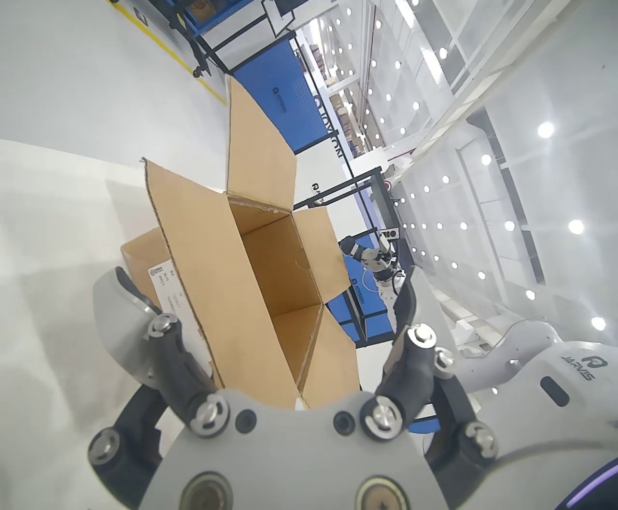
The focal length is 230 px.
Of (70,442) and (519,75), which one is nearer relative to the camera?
(70,442)

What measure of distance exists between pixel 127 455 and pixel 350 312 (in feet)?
4.085

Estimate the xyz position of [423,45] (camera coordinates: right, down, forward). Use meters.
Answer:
(2.606, -4.356, 4.385)

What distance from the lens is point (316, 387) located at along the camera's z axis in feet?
0.908

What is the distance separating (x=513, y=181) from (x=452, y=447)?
6270 millimetres

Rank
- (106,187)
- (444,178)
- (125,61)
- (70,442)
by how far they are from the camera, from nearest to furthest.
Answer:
1. (70,442)
2. (106,187)
3. (125,61)
4. (444,178)

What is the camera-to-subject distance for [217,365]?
0.131 metres

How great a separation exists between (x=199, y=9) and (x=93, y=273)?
11.627ft

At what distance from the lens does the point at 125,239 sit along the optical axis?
0.294m

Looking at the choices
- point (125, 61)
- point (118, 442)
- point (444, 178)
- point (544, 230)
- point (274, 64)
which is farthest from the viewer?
point (444, 178)

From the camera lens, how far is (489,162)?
464.9cm

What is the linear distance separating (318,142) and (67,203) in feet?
10.914

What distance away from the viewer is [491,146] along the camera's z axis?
4.534 meters

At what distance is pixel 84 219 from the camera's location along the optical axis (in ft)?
0.829

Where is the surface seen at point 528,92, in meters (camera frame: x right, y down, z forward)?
(3.998, -2.851, 3.523)

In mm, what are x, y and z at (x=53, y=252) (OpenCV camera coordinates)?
(-239, -6, 213)

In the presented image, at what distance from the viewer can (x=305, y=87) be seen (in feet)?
10.046

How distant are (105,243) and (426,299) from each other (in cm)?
33.3

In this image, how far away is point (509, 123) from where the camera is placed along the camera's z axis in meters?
4.074

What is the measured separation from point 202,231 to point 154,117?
1.763 meters

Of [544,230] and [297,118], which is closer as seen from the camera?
[297,118]

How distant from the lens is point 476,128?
4705 mm

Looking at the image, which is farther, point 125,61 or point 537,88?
point 537,88
